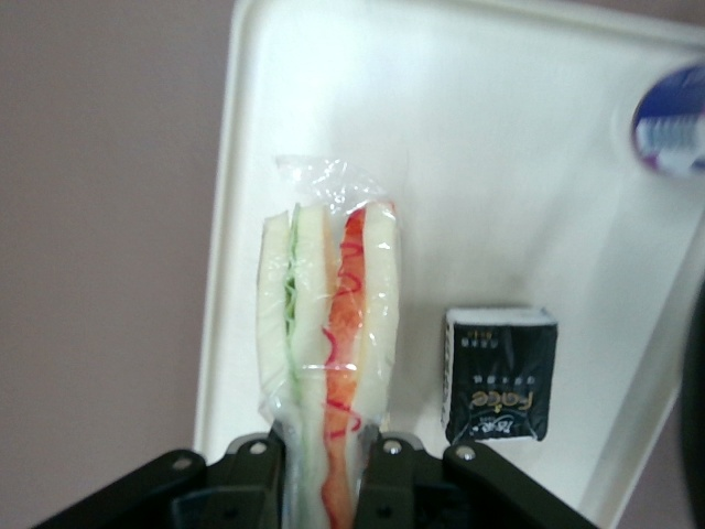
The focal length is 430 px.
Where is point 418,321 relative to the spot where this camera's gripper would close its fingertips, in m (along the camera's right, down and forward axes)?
(0.044, -0.022, 0.084)

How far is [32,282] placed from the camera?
246mm

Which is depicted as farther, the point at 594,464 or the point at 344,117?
the point at 594,464

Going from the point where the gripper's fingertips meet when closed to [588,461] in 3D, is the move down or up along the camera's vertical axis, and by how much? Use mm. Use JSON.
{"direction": "down", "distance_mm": 68}

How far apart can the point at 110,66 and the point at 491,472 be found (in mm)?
243

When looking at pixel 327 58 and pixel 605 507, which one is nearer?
pixel 327 58

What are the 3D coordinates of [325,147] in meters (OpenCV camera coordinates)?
(-0.016, -0.060, 0.216)

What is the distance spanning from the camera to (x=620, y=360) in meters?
0.242

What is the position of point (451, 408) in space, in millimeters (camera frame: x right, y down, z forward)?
(50, 76, 225)

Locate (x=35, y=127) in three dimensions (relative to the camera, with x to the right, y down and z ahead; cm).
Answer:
(-17.0, -7.3, 22.2)

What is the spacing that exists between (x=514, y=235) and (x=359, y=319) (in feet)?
0.401

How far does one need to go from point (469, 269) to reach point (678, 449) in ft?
0.576

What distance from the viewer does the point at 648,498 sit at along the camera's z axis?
267 mm

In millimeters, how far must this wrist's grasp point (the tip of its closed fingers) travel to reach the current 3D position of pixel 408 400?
110

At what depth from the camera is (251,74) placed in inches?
8.17

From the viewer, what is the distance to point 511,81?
20.4cm

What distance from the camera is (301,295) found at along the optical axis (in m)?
0.144

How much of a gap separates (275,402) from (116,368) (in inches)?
7.03

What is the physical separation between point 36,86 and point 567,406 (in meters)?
0.341

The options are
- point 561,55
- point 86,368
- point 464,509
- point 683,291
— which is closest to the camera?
point 464,509

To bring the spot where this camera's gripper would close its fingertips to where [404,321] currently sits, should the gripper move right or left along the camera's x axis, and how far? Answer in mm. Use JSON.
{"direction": "right", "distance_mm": 36}

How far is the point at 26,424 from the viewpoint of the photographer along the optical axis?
0.274m

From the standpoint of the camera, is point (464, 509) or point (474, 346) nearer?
point (464, 509)

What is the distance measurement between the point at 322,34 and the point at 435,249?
0.395 ft

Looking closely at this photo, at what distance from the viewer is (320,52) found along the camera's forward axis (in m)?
0.204

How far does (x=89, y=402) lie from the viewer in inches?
10.52

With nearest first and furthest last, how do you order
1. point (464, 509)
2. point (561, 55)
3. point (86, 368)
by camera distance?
point (464, 509)
point (561, 55)
point (86, 368)
